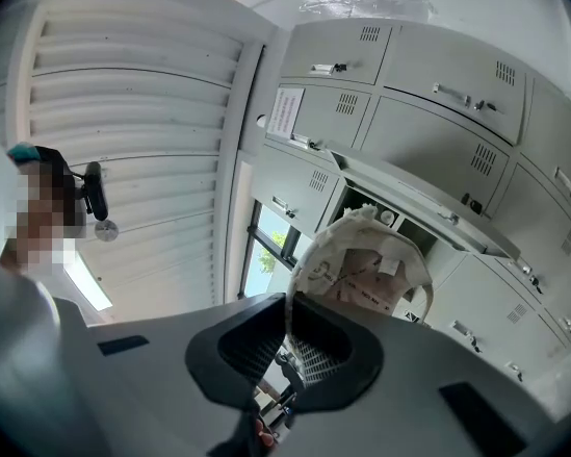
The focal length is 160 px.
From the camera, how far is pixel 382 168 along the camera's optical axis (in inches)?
9.04

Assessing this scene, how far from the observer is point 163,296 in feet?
6.573

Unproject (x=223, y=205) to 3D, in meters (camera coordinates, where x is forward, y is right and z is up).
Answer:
(1.782, -0.740, 0.264)

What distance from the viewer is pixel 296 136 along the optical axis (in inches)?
22.12

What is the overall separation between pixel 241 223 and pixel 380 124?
188.1 cm

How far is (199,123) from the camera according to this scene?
1.217 metres

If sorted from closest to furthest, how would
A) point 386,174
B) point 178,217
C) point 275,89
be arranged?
point 386,174
point 275,89
point 178,217

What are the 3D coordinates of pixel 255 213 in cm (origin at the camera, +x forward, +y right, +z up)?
(206.1, -40.1, 19.1)

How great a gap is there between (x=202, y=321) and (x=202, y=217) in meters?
2.093

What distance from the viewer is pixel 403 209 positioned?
1.295 feet

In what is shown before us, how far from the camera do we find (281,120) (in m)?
0.583

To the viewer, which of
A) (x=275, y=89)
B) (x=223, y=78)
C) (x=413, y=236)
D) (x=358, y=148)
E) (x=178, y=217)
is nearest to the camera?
(x=358, y=148)

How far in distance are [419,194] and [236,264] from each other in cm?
253.5

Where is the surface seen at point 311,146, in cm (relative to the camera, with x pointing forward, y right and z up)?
(51.2, 9.2, 29.3)

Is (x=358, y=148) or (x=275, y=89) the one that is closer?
(x=358, y=148)

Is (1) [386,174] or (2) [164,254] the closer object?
(1) [386,174]

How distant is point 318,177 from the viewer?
55.6cm

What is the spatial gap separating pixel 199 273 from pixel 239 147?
6.628 ft

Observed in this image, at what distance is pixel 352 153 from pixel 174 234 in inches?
81.85

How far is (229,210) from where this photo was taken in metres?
1.874

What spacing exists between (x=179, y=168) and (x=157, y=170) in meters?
0.217

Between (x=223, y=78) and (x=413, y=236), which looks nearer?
(x=413, y=236)

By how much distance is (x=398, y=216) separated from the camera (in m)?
0.467
